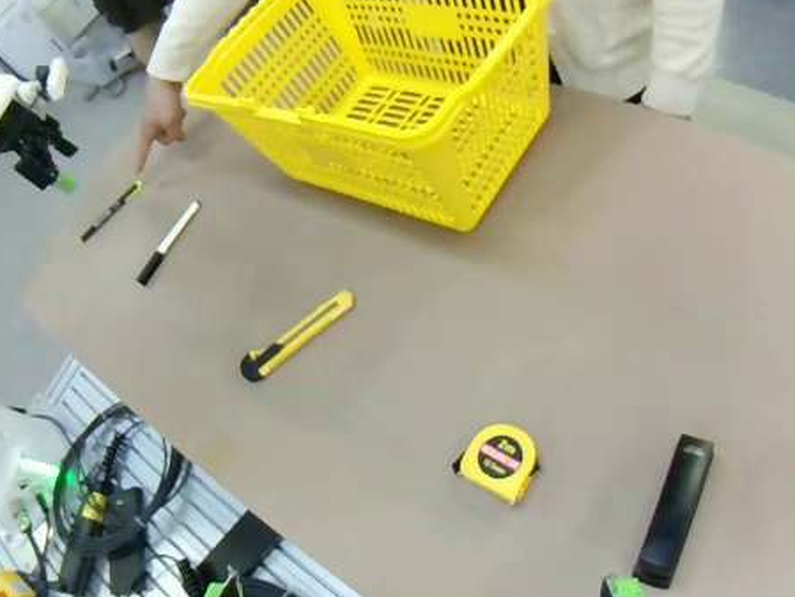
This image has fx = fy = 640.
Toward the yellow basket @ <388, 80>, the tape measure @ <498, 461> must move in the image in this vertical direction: up.
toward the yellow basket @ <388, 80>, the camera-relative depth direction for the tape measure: farther
